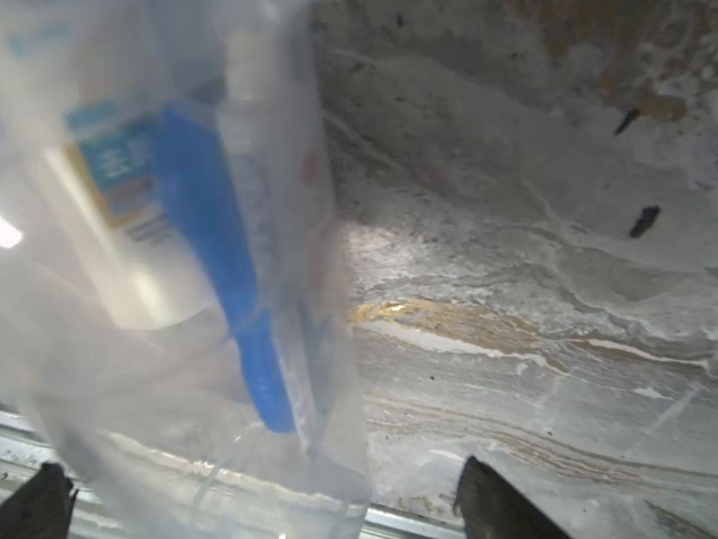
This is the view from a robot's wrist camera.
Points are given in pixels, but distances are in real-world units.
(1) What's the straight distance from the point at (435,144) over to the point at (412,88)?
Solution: 15mm
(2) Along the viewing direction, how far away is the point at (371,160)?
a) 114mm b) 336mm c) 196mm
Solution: a
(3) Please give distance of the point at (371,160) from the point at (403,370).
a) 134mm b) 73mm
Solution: b
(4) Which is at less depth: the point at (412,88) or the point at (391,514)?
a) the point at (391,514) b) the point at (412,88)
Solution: b
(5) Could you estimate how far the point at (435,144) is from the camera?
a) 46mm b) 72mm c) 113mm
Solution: c
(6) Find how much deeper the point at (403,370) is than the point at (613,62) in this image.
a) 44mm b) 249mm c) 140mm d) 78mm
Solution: a
